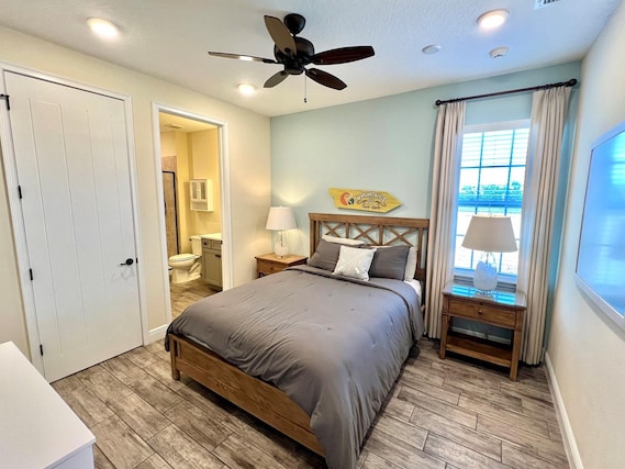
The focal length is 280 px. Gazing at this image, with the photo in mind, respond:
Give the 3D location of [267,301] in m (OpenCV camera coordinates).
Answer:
(-0.38, 0.57, 2.41)

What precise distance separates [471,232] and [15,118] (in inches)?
149

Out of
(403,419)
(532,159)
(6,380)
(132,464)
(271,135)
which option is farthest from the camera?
(271,135)

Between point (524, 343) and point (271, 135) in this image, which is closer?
point (524, 343)

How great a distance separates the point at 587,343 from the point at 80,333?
3869mm

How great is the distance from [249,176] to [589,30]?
3.59 metres

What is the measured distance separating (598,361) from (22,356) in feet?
10.3

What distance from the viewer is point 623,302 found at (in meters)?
1.20

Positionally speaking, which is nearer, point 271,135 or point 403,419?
point 403,419

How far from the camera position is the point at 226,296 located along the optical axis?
2517 mm

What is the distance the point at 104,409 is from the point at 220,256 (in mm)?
2565

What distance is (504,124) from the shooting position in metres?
2.72

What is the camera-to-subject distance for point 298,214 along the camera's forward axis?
14.0ft

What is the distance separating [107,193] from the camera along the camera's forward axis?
8.72 feet

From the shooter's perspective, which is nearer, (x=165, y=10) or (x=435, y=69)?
(x=165, y=10)

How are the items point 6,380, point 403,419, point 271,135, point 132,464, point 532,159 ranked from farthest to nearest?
1. point 271,135
2. point 532,159
3. point 403,419
4. point 132,464
5. point 6,380

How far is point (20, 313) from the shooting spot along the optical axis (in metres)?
2.27

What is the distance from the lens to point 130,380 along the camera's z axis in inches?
98.6

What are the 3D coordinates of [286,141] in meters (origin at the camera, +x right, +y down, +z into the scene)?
(-0.39, -1.39, 4.24)

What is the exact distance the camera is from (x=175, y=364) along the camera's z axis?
8.09 ft

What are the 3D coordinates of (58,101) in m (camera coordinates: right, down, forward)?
(-2.05, -1.07, 2.33)

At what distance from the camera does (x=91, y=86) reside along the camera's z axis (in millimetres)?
2491

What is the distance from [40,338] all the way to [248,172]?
2772mm
